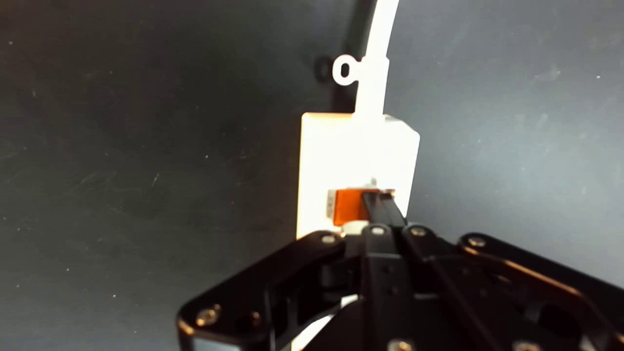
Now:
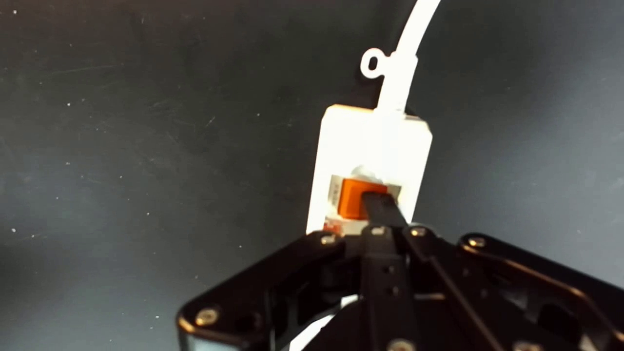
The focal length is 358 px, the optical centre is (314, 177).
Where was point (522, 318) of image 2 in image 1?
on the gripper
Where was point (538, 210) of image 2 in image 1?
[489, 162]
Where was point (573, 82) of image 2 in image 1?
[491, 43]
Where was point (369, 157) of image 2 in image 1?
[341, 170]
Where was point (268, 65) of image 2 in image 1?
[202, 103]
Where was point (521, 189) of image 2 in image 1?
[471, 149]
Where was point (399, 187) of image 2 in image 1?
moved
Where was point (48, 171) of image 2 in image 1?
out of view
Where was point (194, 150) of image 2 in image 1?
[146, 214]
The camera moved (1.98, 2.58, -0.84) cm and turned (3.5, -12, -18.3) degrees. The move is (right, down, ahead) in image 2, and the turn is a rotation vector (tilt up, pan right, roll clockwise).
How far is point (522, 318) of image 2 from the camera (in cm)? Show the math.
In image 1: it moves with the camera, so can't triangulate
Estimated depth: about 7.7 cm
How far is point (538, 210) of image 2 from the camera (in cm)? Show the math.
In image 1: (489, 162)
Lens distortion: small
Without the rotation = (489, 162) rotated by (-3.5, 12, 18.3) degrees = (585, 260)
Parallax in y = 260 - 210 = 50 px
Pixels from centre = 260 - 177 = 83 px
Depth = (focal length * move down - pixels from centre * move ahead) / parallax = (358 * 2.58 - 83 * (-0.84)) / 50 = (923.64 - (-69.72)) / 50 = 993.36 / 50 = 19.9 cm
